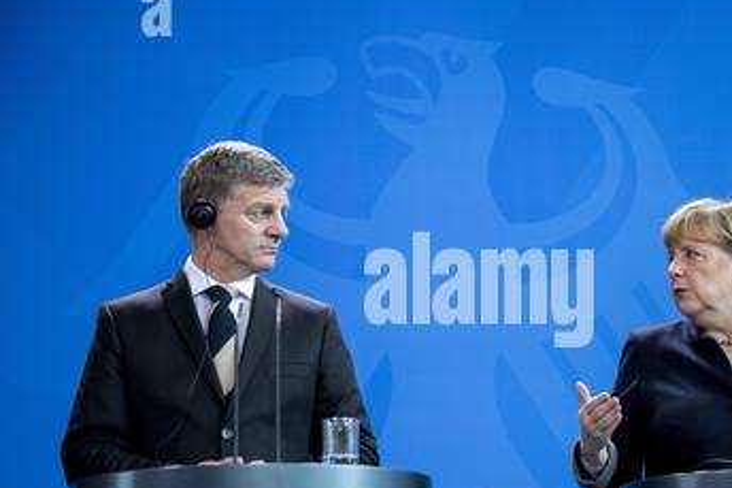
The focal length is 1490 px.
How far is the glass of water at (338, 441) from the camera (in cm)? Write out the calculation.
Edges: (340, 417), (340, 464)
Real size: about 9.9 cm
Apparent size = 464 - 417 = 47 px
Depth = focal length * real size / apparent size = 1490 * 9.9 / 47 = 313.9 cm
